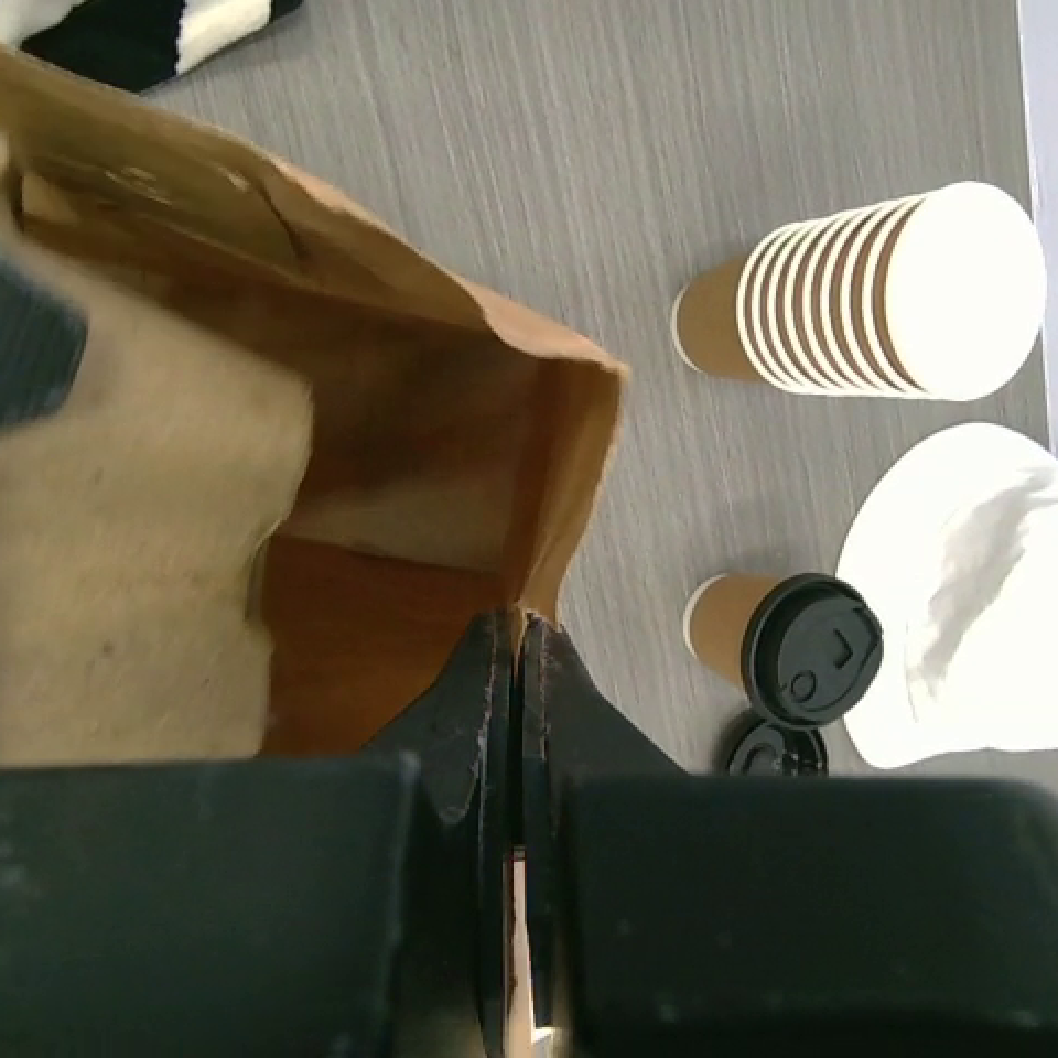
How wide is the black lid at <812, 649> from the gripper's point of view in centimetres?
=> 8.5 centimeters.
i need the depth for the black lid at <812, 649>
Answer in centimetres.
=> 46.9 centimeters.
